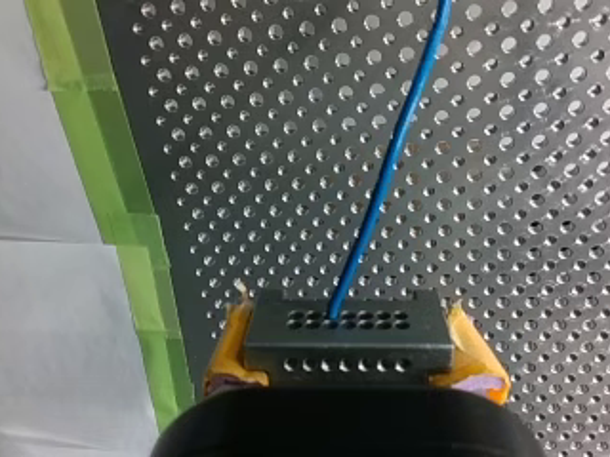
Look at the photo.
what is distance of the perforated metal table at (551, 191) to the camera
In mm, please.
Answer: The perforated metal table at (551, 191) is at a depth of 370 mm.
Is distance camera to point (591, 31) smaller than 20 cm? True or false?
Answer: false
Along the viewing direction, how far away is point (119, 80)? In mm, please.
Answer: From the lens, point (119, 80) is about 399 mm away.
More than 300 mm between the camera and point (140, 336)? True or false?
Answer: true
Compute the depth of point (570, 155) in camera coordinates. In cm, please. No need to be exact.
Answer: The range from the camera to point (570, 155) is 36 cm.
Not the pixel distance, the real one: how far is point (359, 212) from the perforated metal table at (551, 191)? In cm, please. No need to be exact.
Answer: In the real scene, point (359, 212) and the perforated metal table at (551, 191) are separated by 13 cm, point to point.
